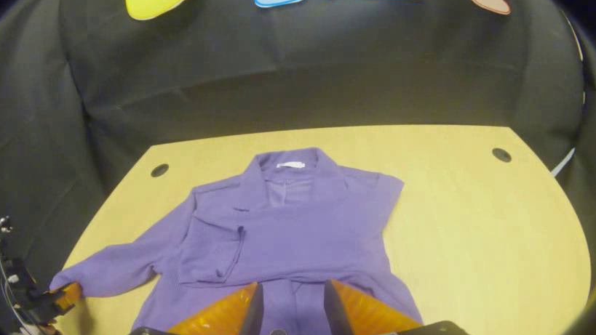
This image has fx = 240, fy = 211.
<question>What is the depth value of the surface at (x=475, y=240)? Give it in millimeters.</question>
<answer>262 mm</answer>
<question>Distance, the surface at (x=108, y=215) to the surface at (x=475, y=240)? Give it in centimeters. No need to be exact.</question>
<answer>74 cm</answer>
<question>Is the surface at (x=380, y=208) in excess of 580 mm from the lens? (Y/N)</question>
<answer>N</answer>
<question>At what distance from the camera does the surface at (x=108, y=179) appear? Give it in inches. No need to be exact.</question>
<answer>26 in</answer>
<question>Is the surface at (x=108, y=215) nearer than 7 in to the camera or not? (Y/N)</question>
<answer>N</answer>
